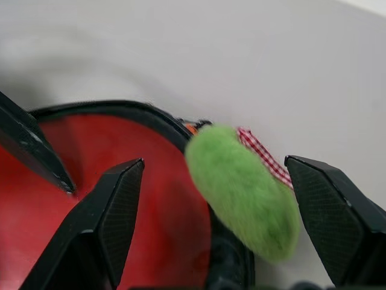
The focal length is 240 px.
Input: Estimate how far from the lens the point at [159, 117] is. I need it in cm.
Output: Approx. 14.1 centimetres.
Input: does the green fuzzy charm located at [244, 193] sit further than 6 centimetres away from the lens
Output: Yes.
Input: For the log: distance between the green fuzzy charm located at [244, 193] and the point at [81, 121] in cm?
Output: Approx. 11.0 centimetres.
